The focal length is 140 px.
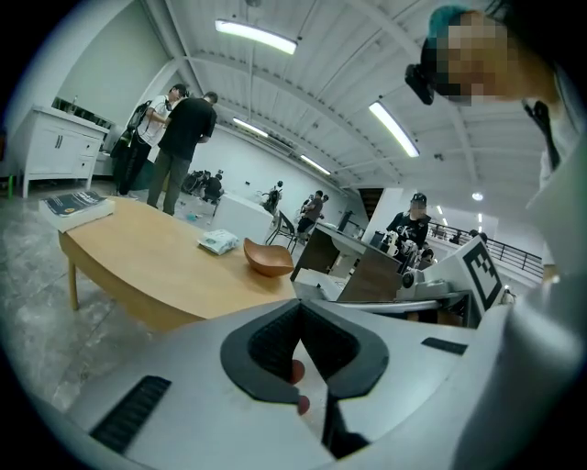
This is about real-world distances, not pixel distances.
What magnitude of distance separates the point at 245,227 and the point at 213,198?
2639 mm

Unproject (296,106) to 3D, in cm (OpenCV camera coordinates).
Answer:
(-0.5, -275.2, 241.0)

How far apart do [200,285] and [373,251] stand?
0.898m

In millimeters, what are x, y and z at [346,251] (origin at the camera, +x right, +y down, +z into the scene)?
(416, 156, 1123)

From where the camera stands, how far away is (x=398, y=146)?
84.40 inches

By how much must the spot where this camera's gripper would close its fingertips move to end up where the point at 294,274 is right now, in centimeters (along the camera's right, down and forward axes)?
(-3.1, 42.9, 145.6)

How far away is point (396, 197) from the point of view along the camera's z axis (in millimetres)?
3120

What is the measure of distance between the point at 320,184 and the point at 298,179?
838 mm

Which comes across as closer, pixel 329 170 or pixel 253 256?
pixel 253 256

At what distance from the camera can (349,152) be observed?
3.307m

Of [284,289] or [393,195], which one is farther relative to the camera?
[393,195]

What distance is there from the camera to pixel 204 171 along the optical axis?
3.576 metres

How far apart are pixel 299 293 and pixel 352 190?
4.323m

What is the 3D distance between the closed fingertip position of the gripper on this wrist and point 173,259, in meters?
0.434

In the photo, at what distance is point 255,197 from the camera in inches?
176.45

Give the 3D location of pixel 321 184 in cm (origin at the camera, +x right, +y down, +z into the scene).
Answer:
(89.9, -174.4, 487.0)

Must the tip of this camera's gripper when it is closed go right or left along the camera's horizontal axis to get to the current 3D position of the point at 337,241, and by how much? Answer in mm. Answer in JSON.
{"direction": "right", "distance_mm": 352}

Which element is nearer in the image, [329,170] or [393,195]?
[393,195]

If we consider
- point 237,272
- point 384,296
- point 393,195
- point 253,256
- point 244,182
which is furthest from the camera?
point 244,182

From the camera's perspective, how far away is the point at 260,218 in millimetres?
1773

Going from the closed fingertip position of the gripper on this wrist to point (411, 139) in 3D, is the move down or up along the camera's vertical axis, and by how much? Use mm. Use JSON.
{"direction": "up", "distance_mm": 1712}

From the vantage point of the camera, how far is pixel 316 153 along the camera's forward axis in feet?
12.584

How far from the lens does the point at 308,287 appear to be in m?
1.588

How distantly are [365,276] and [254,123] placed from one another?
4666 millimetres

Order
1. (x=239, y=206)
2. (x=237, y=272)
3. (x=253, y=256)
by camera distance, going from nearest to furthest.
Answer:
(x=237, y=272) → (x=253, y=256) → (x=239, y=206)

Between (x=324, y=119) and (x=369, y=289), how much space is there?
3.325 metres

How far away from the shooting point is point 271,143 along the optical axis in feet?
13.388
